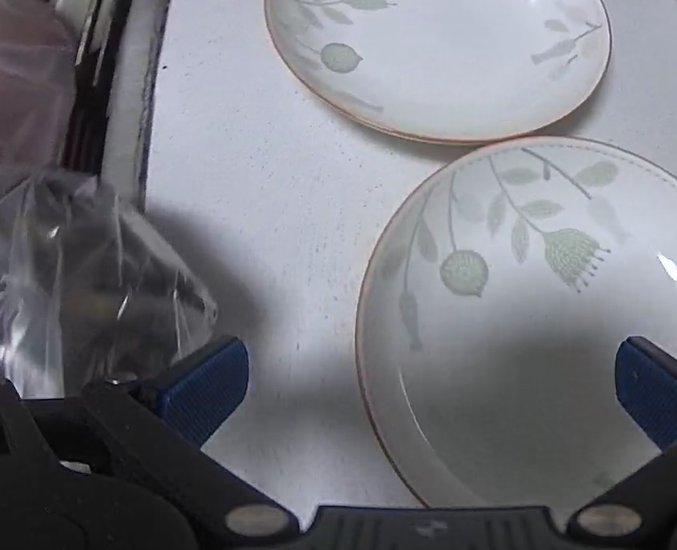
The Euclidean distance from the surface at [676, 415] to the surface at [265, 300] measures 7 inches.
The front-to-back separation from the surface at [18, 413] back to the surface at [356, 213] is 8 inches.
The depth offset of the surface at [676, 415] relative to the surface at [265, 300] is -6 inches.
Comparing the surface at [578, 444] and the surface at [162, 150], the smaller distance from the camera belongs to the surface at [578, 444].
